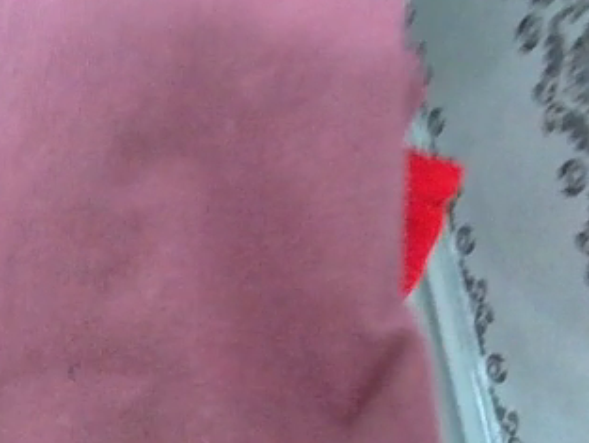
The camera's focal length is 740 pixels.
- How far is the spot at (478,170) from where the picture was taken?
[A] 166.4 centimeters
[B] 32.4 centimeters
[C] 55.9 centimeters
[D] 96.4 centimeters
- [B]
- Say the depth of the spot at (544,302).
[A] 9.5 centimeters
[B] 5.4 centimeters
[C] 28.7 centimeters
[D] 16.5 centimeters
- [C]
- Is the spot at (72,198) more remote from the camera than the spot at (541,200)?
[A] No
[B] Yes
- [A]
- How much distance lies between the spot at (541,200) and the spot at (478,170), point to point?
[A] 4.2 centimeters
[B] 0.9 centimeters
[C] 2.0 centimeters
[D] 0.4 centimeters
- [A]
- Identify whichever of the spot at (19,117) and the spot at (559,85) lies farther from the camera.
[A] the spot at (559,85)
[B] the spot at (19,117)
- [A]
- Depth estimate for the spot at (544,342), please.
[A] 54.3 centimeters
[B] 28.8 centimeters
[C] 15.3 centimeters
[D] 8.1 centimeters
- [B]
